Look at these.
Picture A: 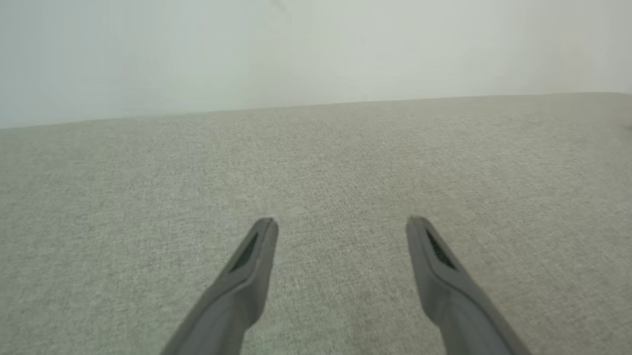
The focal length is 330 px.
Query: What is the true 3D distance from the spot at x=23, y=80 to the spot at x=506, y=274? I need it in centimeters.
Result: 56.0
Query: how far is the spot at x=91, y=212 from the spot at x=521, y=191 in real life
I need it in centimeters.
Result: 25.9
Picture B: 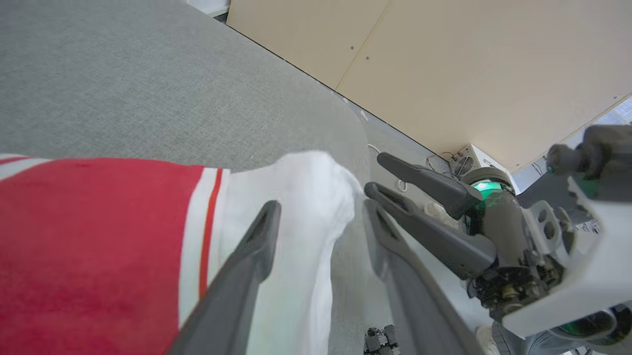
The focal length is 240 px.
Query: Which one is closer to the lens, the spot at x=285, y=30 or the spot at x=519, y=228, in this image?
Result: spot at x=519, y=228
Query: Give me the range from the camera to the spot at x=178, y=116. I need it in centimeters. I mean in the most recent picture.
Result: 19.7
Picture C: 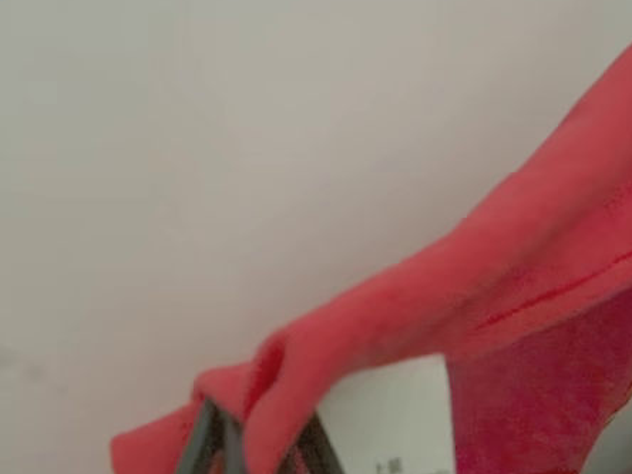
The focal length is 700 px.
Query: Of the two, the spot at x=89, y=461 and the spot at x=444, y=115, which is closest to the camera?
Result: spot at x=89, y=461
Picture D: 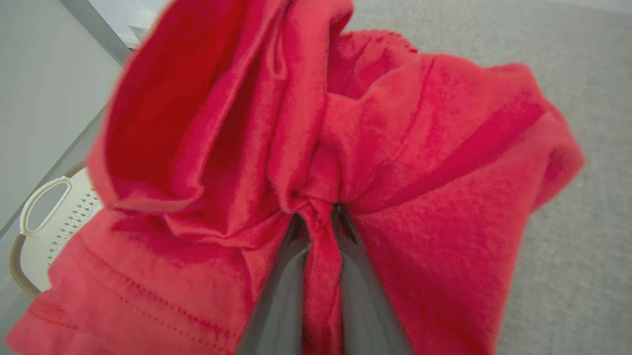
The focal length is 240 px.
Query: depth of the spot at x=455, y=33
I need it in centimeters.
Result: 14.0
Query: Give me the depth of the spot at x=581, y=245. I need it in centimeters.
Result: 7.9
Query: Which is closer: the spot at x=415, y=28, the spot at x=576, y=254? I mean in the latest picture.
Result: spot at x=576, y=254
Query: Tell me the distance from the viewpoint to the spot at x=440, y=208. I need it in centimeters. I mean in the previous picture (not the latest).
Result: 32.0
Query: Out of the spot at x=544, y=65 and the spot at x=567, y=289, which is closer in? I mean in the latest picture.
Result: spot at x=567, y=289
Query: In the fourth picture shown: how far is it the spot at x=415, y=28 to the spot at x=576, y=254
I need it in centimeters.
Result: 13.8
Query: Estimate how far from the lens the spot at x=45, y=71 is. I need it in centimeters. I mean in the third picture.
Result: 20.0
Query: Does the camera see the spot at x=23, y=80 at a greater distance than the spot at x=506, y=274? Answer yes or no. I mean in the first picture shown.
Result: yes
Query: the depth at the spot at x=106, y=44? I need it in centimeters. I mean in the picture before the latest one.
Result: 20.8
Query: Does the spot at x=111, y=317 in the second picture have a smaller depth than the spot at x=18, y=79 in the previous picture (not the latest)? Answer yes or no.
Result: yes
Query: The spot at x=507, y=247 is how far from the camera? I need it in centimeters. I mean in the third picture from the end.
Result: 12.9
